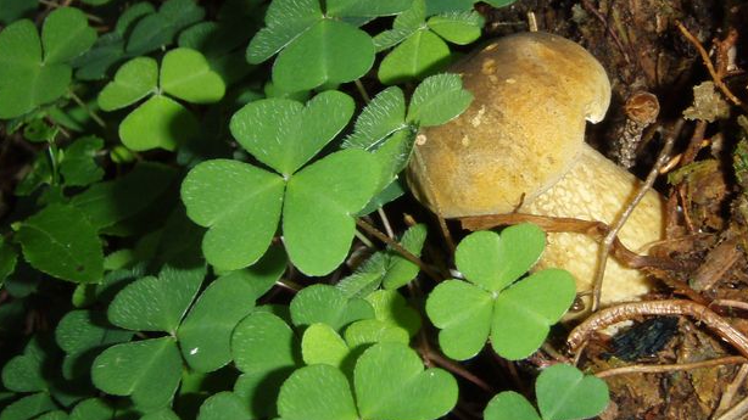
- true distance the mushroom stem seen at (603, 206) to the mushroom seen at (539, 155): 2.5 centimeters
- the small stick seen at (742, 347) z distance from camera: 19.9 centimeters
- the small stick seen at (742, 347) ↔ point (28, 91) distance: 19.1 centimeters
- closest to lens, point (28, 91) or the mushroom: the mushroom
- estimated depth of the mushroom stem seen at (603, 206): 22.6 centimeters
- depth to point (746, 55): 21.9 centimeters
